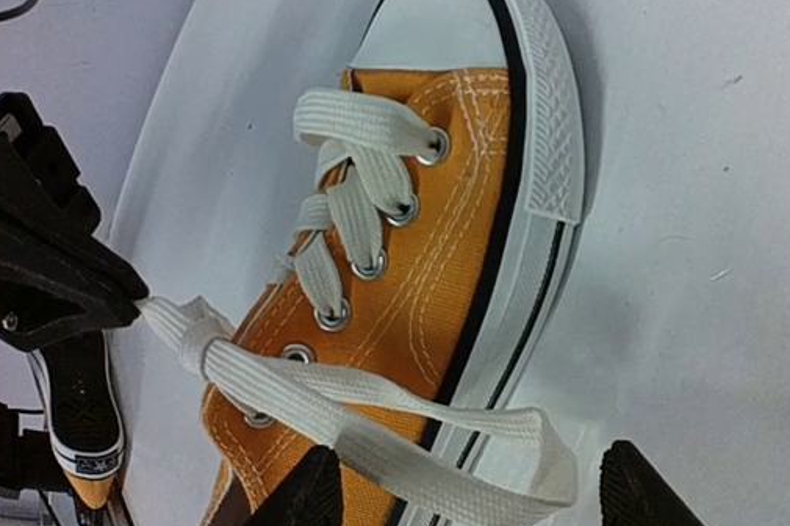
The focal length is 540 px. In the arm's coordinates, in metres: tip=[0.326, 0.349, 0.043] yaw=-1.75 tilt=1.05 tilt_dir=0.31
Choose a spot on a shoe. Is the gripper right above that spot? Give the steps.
Shoe: at (409, 304)
Going straight down, the gripper lands at: (592, 448)
Offset right in the picture ≈ -0.030 m
Offset up in the picture ≈ 0.037 m
Picture right, in the arm's axes = (cos(yaw), sin(yaw)) = (cos(-1.75), sin(-1.75)) = (-0.178, -0.984)
Picture up, in the arm's axes = (-sin(yaw), cos(yaw)) = (0.984, -0.178)
Move = offset right × picture right + offset up × picture up = -0.030 × (-0.178, -0.984) + 0.037 × (0.984, -0.178) = (0.042, 0.023) m
New position = tip + move = (0.326, 0.349) + (0.042, 0.023) = (0.368, 0.372) m
Length of the move = √(0.042² + 0.023²) = 0.048 m
Lined up (within 0.02 m)? 0.048 ≥ 0.02, so no
